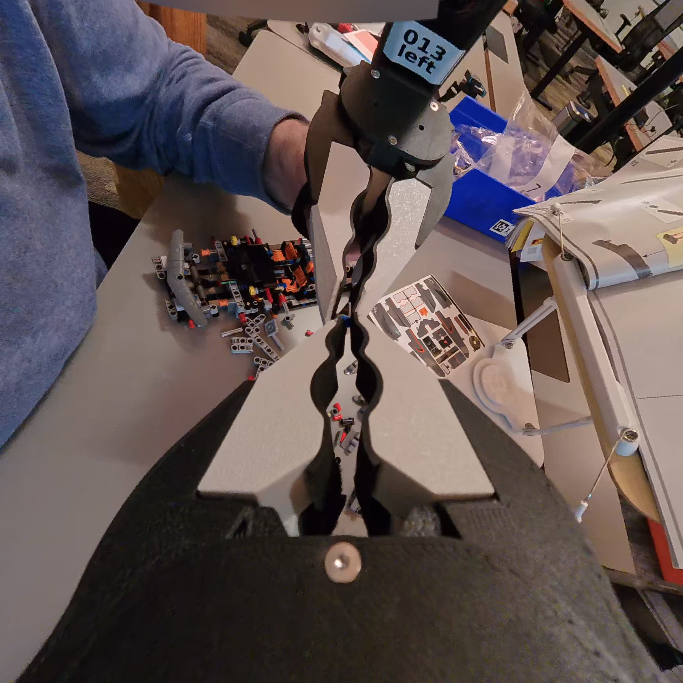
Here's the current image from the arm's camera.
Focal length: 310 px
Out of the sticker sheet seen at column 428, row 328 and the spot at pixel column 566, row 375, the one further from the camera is the spot at pixel column 566, row 375.
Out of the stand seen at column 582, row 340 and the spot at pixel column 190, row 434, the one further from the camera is the stand seen at column 582, row 340.
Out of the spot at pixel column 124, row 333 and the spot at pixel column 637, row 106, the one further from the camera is the spot at pixel column 637, row 106.
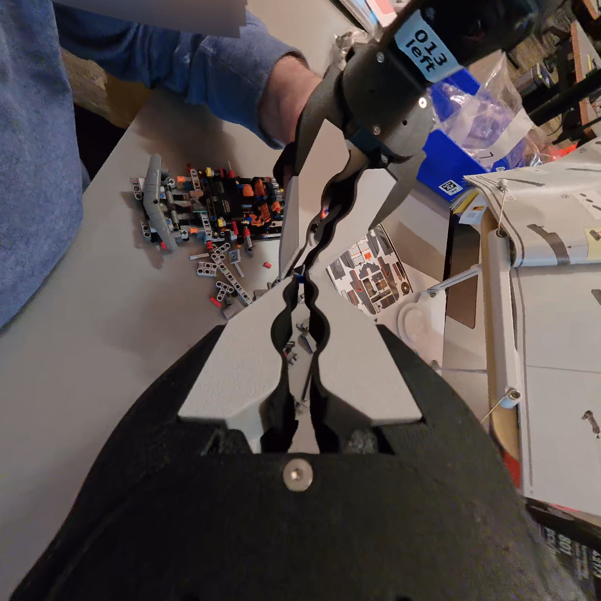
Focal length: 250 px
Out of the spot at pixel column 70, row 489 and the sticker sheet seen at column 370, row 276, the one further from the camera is the sticker sheet seen at column 370, row 276.
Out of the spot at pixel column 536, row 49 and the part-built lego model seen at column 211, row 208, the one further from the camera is the spot at pixel column 536, row 49.
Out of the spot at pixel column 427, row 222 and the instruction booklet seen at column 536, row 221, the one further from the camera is the spot at pixel column 427, row 222.
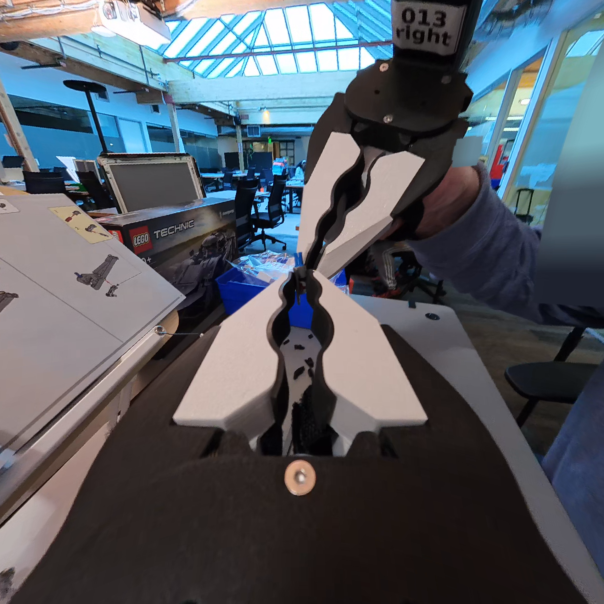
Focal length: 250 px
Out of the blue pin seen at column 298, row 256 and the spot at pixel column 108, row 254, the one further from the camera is the spot at pixel column 108, row 254.
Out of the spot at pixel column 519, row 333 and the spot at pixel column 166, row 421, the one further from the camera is the spot at pixel column 519, row 333.
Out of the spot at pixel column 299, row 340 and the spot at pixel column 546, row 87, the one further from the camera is the spot at pixel column 546, row 87.
